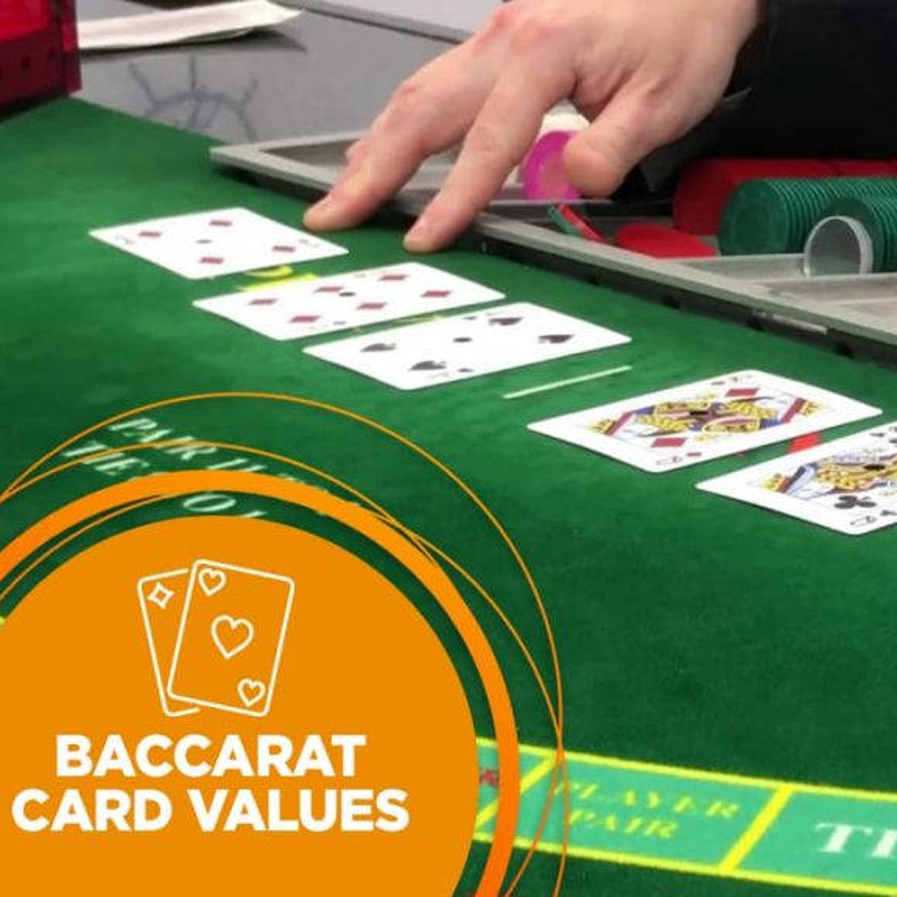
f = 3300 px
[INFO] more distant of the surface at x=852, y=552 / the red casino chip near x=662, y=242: red casino chip near x=662, y=242
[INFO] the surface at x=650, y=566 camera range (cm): 87.4
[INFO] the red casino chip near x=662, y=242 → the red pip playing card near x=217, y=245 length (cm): 16.4
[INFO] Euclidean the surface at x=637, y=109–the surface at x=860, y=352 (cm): 22.9
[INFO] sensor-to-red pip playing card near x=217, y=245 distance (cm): 120.3
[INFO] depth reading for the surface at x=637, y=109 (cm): 125.8
